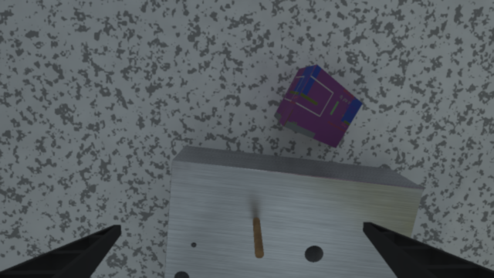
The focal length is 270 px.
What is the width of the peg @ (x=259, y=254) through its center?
approximately 5 millimetres
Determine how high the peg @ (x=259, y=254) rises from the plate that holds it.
approximately 39 millimetres
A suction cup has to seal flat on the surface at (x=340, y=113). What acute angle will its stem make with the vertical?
approximately 42 deg
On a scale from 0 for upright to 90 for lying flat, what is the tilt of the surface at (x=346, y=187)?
approximately 90 deg
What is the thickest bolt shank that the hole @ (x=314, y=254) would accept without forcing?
approximately 14 millimetres
